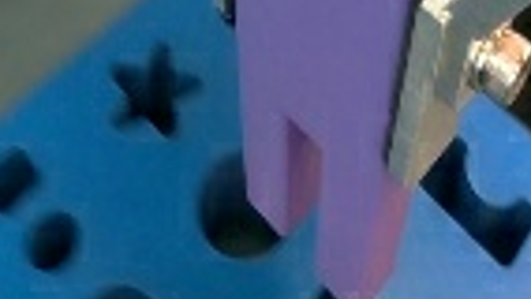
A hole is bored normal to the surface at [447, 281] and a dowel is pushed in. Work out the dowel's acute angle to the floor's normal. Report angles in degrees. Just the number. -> 0
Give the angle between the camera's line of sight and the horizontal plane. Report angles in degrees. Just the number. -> 54
